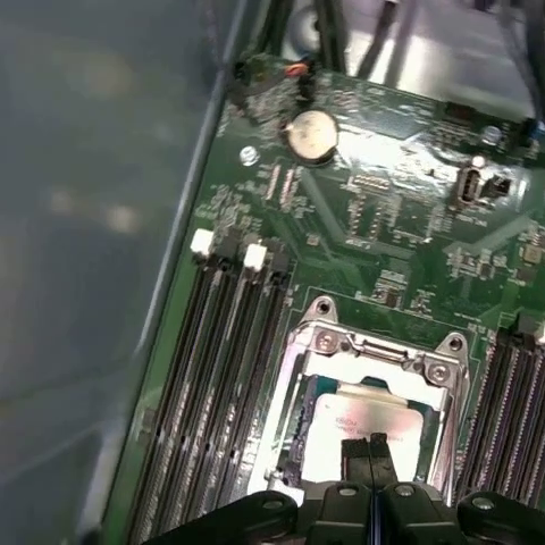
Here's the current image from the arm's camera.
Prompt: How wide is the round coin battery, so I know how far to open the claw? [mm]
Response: roughly 22 mm

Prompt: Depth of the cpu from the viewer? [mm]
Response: roughly 174 mm

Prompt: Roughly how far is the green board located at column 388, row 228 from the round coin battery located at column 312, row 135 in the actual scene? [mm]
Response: roughly 48 mm

